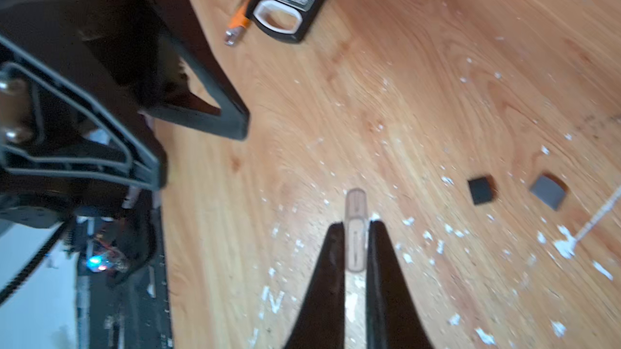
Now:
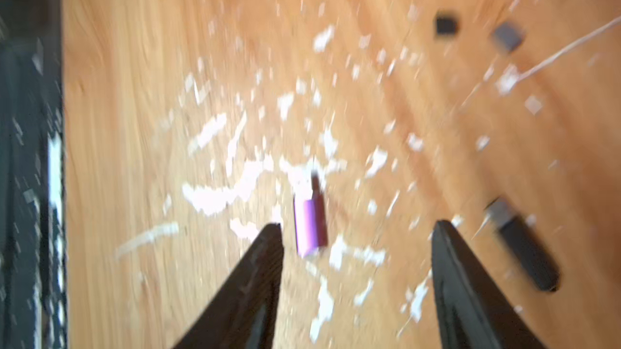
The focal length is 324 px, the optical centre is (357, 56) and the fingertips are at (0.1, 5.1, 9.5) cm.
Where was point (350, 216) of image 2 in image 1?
out of view
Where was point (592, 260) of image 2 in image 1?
out of view
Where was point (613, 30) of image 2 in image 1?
out of view
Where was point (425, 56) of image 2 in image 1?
[470, 230]
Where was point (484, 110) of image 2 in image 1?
[549, 285]
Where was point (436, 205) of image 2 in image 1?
out of view
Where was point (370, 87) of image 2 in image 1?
[425, 274]
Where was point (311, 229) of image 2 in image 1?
out of view
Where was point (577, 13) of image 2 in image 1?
[615, 147]
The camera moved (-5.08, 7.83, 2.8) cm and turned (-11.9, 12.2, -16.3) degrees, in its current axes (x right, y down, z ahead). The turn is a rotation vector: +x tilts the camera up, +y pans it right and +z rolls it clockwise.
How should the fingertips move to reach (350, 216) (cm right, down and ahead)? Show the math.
In image 1: out of view, so can't triangulate
Depth by eye ≈ 22.0 cm
Right of the camera ≈ -0.5 cm
Down from the camera ≈ 10.1 cm
Offset = (right, down, depth) - fingertips = (-0.5, 10.1, 22.0) - (0.1, 5.1, 9.5) = (-0.6, 5.0, 12.5) cm
Between the fingers? no
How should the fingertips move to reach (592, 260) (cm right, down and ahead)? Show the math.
In image 1: out of view, so can't triangulate
Depth by eye ≈ 19.4 cm
Right of the camera ≈ 14.1 cm
Down from the camera ≈ 11.4 cm
Offset = (right, down, depth) - fingertips = (14.1, 11.4, 19.4) - (0.1, 5.1, 9.5) = (14.0, 6.3, 9.9) cm
Between the fingers? no
